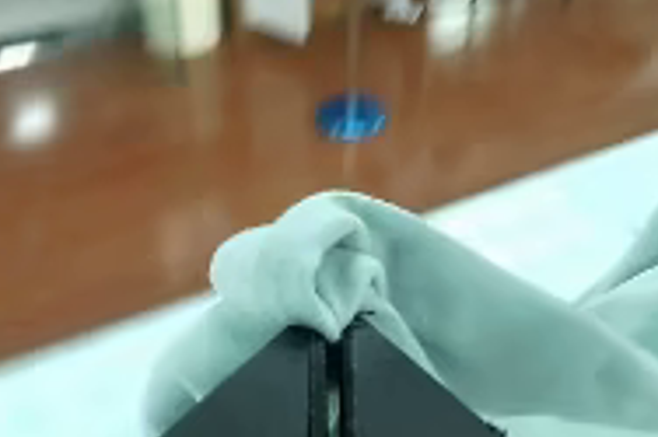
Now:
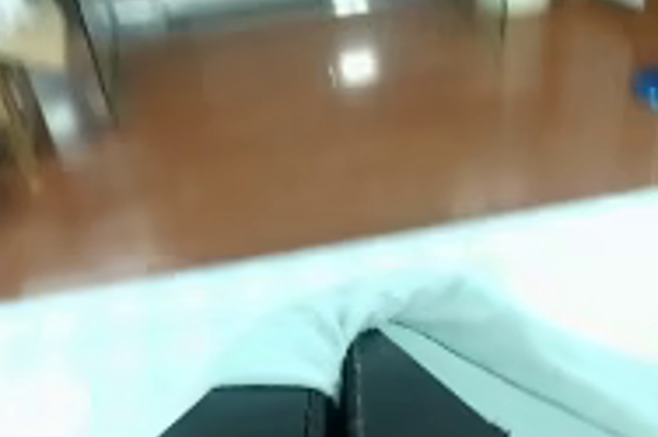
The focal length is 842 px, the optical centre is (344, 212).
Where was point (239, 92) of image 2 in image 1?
out of view
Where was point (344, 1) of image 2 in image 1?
[8, 57]
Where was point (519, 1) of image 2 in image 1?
[194, 43]
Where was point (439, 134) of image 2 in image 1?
[133, 187]
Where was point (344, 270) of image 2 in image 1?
[70, 363]
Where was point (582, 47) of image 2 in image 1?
[261, 84]
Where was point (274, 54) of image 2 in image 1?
out of view
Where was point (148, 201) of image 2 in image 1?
out of view
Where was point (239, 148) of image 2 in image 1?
out of view
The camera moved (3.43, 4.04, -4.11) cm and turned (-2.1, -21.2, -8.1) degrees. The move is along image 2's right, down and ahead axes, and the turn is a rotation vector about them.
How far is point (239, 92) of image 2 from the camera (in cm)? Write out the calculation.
In image 1: out of view, so can't triangulate
Estimated depth ≈ 222.0 cm
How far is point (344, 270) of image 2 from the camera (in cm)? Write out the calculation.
In image 1: (70, 363)
Lens distortion: small
Corrected for the turn = (70, 363) rotated by (2.1, 21.2, 8.1) degrees = (375, 308)
Shift in y = 308 - 270 = 38 px
Pixels from centre = 308 - 212 = 96 px
Depth = (focal length * move down - pixels from centre * move ahead) / shift = (842 * 4.04 - 96 * (-4.11)) / 38 = (3401.68 - (-394.56)) / 38 = 3796.24 / 38 = 99.9 cm
